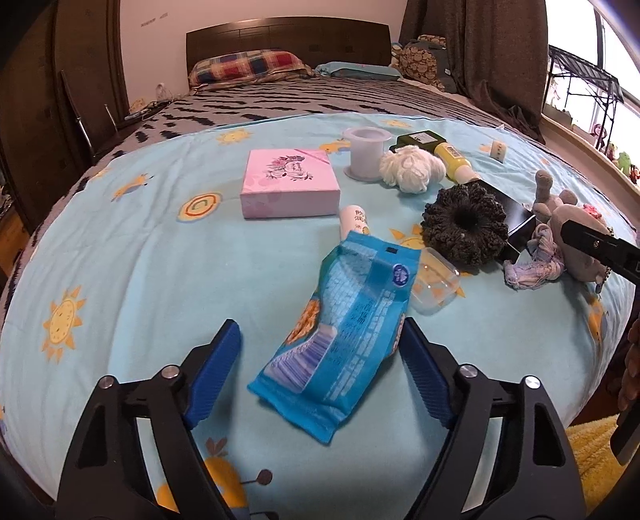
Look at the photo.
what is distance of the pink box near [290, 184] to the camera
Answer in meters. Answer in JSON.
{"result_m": 0.178}
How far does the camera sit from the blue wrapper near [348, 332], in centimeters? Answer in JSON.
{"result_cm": 9.4}
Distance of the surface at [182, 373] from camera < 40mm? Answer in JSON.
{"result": false}
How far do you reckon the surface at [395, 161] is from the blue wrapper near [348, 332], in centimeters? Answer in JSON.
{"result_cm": 17.0}
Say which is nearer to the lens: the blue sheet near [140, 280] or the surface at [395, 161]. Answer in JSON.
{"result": "blue sheet near [140, 280]"}
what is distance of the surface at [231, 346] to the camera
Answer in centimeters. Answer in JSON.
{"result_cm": 9.9}
